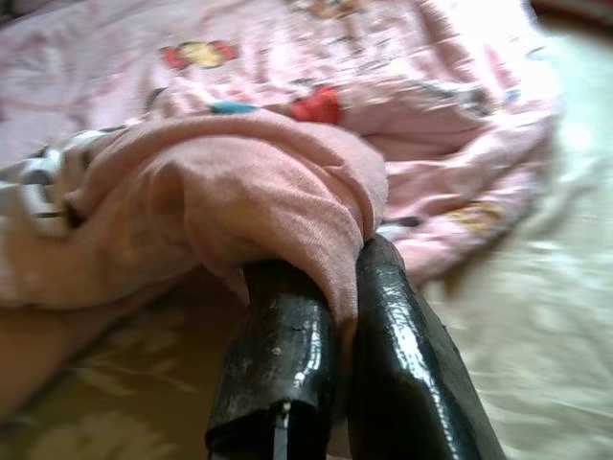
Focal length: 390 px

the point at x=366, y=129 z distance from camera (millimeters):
448
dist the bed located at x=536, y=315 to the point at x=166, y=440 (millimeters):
356
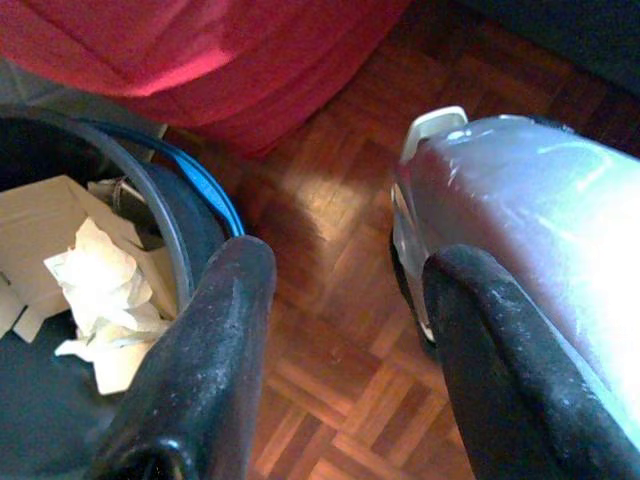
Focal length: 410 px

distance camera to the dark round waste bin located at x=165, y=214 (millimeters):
281
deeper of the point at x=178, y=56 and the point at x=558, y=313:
point at x=178, y=56
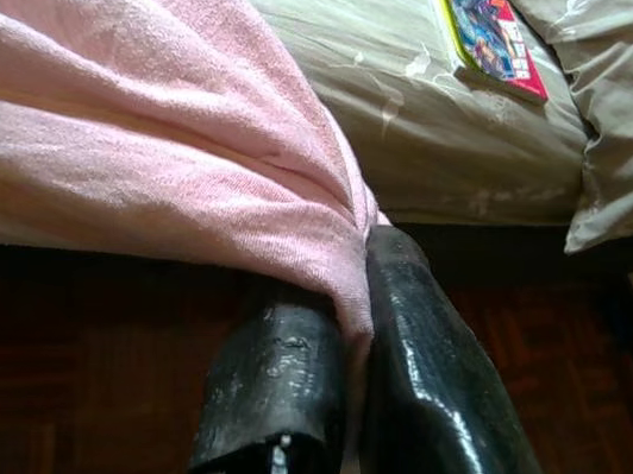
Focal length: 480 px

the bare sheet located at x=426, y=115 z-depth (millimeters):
578
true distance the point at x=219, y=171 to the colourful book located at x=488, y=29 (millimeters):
701
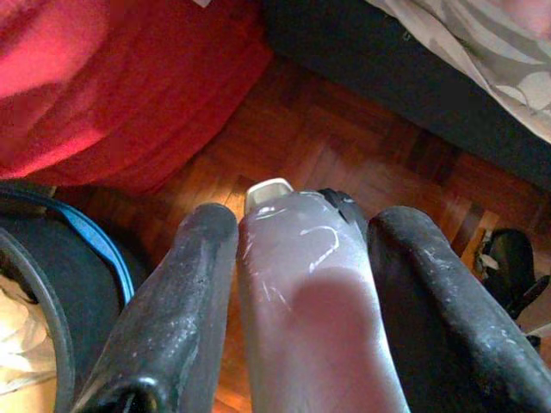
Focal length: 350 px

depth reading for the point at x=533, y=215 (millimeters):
552
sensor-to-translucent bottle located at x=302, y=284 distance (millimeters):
117
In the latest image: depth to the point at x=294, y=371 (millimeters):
103
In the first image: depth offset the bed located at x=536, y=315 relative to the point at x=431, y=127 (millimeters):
-84
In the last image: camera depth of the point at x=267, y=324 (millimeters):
119
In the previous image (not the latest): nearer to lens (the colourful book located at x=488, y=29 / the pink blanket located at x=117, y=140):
pink blanket
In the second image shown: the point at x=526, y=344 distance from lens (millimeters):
61
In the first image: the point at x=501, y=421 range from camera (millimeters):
312
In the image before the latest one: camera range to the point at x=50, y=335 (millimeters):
777
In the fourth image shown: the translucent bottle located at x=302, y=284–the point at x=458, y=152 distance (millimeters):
537
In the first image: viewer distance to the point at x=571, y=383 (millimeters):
337
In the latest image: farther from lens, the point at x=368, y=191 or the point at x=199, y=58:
point at x=368, y=191
